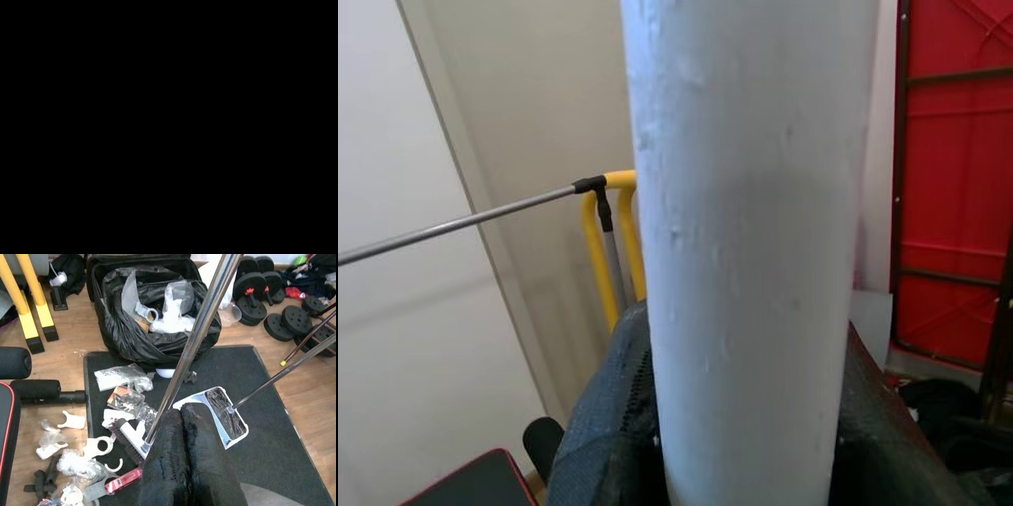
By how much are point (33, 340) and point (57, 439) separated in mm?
401

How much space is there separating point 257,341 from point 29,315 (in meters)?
1.127

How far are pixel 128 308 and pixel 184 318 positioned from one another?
0.739 feet

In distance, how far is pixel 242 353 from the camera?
3.678ft

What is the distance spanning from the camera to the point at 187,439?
75 mm

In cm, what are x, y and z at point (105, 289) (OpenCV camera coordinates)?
(-23.3, -31.2, 74.3)

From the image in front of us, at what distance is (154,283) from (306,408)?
36.92 inches

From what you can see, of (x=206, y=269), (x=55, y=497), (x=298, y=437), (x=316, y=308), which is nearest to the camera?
(x=55, y=497)

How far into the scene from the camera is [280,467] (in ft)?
2.843

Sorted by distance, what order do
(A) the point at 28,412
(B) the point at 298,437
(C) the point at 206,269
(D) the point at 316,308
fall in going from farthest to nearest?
(D) the point at 316,308 → (C) the point at 206,269 → (B) the point at 298,437 → (A) the point at 28,412

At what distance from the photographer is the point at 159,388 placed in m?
0.901

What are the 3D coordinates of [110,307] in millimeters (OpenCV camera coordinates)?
(-209, -245, 732)

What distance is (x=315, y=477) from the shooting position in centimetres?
88.5

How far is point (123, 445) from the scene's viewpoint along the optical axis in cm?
76.0

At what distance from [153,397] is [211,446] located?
0.814 meters

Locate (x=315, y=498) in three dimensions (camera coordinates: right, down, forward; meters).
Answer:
(0.571, 0.476, 0.843)

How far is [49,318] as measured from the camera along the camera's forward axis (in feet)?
2.904

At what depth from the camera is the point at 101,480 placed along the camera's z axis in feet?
2.230

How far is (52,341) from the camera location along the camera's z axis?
0.894 meters

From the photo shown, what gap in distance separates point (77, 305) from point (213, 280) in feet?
3.306

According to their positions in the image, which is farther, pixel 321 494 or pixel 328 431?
pixel 328 431

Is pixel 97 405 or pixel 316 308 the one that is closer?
pixel 97 405

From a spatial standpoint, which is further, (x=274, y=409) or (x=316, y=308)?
(x=316, y=308)
